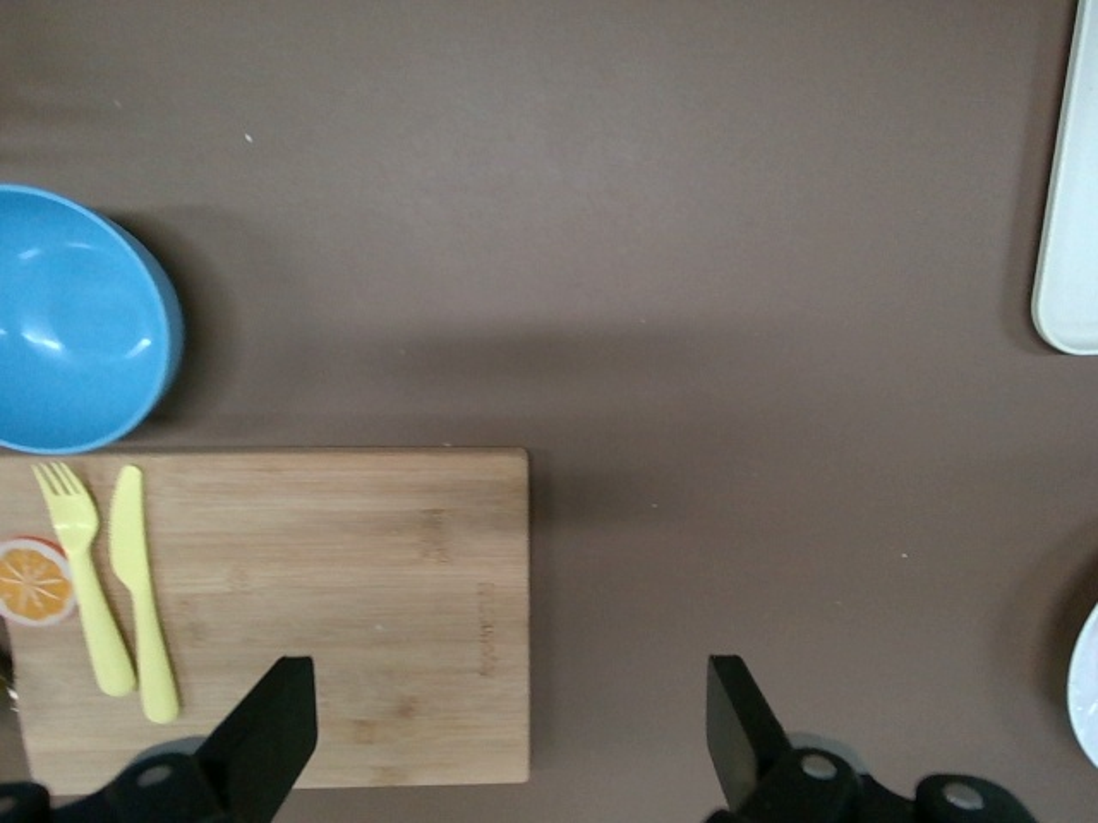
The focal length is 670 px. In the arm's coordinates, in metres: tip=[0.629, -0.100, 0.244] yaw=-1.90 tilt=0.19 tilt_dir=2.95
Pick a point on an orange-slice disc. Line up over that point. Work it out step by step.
Orange-slice disc: pixel (35, 580)
Going straight down, the gripper lands at: (525, 409)
Error right in the picture ≈ -0.299 m
Error up in the picture ≈ -0.092 m
Picture right, in the arm's axes = (cos(yaw), sin(yaw)) = (cos(-1.90), sin(-1.90)) = (-0.323, -0.946)
Picture up, in the arm's axes = (-sin(yaw), cos(yaw)) = (0.946, -0.323)
Move = error right × picture right + error up × picture up = -0.299 × (-0.323, -0.946) + (-0.092) × (0.946, -0.323) = (0.010, 0.313) m
New position = tip + move = (0.629, -0.100) + (0.010, 0.313) = (0.639, 0.213) m
Length of the move = √(0.010² + 0.313²) = 0.313 m
Lined up before moving (within 0.02 m)? 0.313 ≥ 0.02, so no
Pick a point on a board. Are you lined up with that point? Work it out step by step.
Board: pixel (378, 599)
Going straight down, the gripper lands at: (525, 409)
Error right in the picture ≈ -0.097 m
Error up in the picture ≈ -0.116 m
Picture right, in the arm's axes = (cos(yaw), sin(yaw)) = (cos(-1.90), sin(-1.90)) = (-0.323, -0.946)
Picture up, in the arm's axes = (-sin(yaw), cos(yaw)) = (0.946, -0.323)
Move = error right × picture right + error up × picture up = -0.097 × (-0.323, -0.946) + (-0.116) × (0.946, -0.323) = (-0.078, 0.129) m
New position = tip + move = (0.629, -0.100) + (-0.078, 0.129) = (0.551, 0.029) m
Length of the move = √((-0.078)² + 0.129²) = 0.151 m
Lined up (within 0.02 m)? 0.151 ≥ 0.02, so no
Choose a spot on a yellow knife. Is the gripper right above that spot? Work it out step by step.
Yellow knife: pixel (141, 592)
Going straight down, the gripper lands at: (525, 409)
Error right in the picture ≈ -0.239 m
Error up in the picture ≈ -0.104 m
Picture right, in the arm's axes = (cos(yaw), sin(yaw)) = (cos(-1.90), sin(-1.90)) = (-0.323, -0.946)
Picture up, in the arm's axes = (-sin(yaw), cos(yaw)) = (0.946, -0.323)
Move = error right × picture right + error up × picture up = -0.239 × (-0.323, -0.946) + (-0.104) × (0.946, -0.323) = (-0.021, 0.260) m
New position = tip + move = (0.629, -0.100) + (-0.021, 0.260) = (0.608, 0.160) m
Length of the move = √((-0.021)² + 0.260²) = 0.261 m
Lined up (within 0.02 m)? 0.261 ≥ 0.02, so no
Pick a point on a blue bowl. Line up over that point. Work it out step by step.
Blue bowl: pixel (69, 318)
Going straight down, the gripper lands at: (525, 409)
Error right in the picture ≈ -0.250 m
Error up in the picture ≈ 0.065 m
Picture right, in the arm's axes = (cos(yaw), sin(yaw)) = (cos(-1.90), sin(-1.90)) = (-0.323, -0.946)
Picture up, in the arm's axes = (-sin(yaw), cos(yaw)) = (0.946, -0.323)
Move = error right × picture right + error up × picture up = -0.250 × (-0.323, -0.946) + 0.065 × (0.946, -0.323) = (0.142, 0.216) m
New position = tip + move = (0.629, -0.100) + (0.142, 0.216) = (0.771, 0.116) m
Length of the move = √(0.142² + 0.216²) = 0.258 m
Lined up before moving (within 0.02 m)? 0.258 ≥ 0.02, so no
